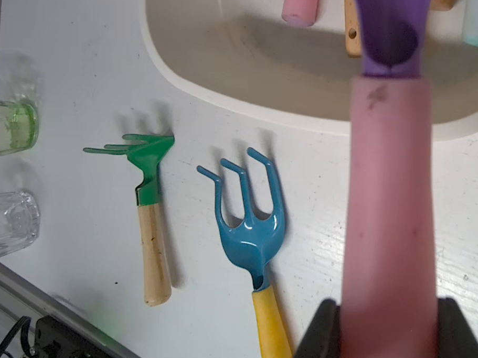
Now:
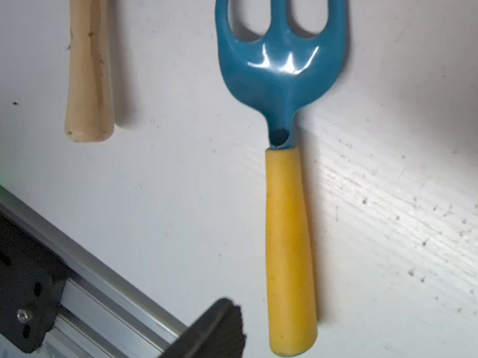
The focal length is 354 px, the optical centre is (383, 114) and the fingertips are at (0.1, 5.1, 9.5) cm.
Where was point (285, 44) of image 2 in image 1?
[253, 225]
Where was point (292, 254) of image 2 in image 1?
[276, 357]
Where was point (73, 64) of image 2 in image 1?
[145, 258]
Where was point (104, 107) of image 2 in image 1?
[164, 281]
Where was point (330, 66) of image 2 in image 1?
[278, 234]
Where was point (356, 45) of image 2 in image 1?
[292, 217]
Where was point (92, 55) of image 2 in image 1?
[154, 251]
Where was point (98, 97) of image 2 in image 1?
[160, 275]
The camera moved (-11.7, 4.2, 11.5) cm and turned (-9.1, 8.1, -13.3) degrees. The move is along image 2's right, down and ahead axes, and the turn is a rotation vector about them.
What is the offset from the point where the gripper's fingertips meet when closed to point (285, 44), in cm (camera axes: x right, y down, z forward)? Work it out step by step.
Same point in image 1: (253, 225)
Lens distortion: small
Corrected for the turn = (253, 225) rotated by (9.1, -8.1, 13.3) degrees = (181, 132)
Shift in x = 181 - 285 = -104 px
Pixels from centre = 181 - 383 = -202 px
Depth = (focal length × move right - pixels from centre × move ahead) / shift = (354 × (-11.7) - (-202) × 11.5) / (-104) = (-4141.8 - (-2323)) / (-104) = -1818.8 / (-104) = 17.5 cm
Right of the camera ≈ -4.8 cm
Down from the camera ≈ -3.3 cm
Offset = (right, down, depth) - fingertips = (-4.8, -3.3, 17.5) - (0.1, 5.1, 9.5) = (-4.9, -8.4, 8.0) cm
If I closed now, would that point be between the fingertips? no
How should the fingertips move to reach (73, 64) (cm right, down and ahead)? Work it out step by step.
Same point in image 1: (145, 258)
Lens distortion: small, but non-square pixels can throw off triangulation
Depth ≈ 19.8 cm
Right of the camera ≈ -17.4 cm
Down from the camera ≈ -2.6 cm
Offset = (right, down, depth) - fingertips = (-17.4, -2.6, 19.8) - (0.1, 5.1, 9.5) = (-17.5, -7.7, 10.3) cm
If I closed now, would that point be between the fingertips? no
